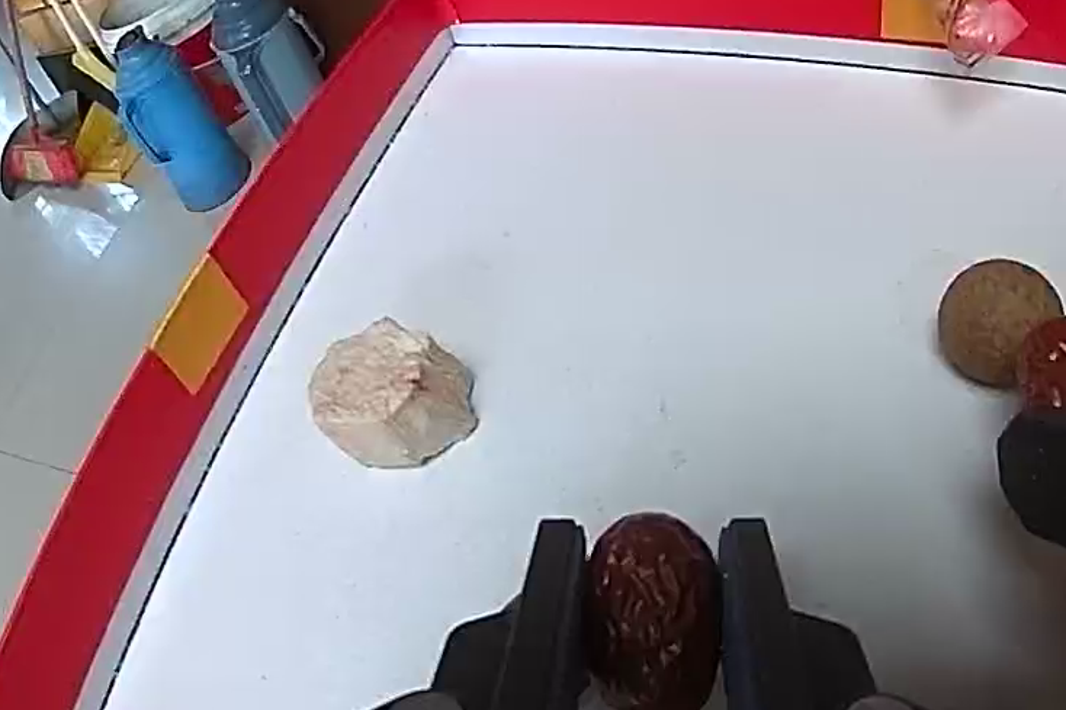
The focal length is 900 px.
**Not the length, the width: how wide is the pale fruit chunk seen at 382,394? Answer in inches.**
about 1.1 inches

**How far off is the wrinkled red date seen at 649,564 from the pale fruit chunk seen at 382,394? Answer in inches.**
about 2.5 inches

**Distance of the round brown fruit seen at 997,302 from the lens? Answer in inches.**
about 5.7 inches

